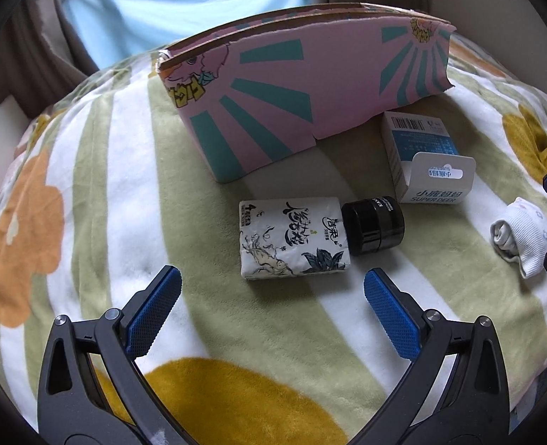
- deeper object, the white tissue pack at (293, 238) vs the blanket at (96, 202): The blanket.
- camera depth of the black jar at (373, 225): 11.8 cm.
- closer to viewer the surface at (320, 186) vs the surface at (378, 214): The surface at (378, 214).
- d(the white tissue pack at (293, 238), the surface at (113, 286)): 14.9 cm.
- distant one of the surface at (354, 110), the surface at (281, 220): The surface at (354, 110).
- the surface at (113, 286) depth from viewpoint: 13.7 cm.
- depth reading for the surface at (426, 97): 18.6 cm.
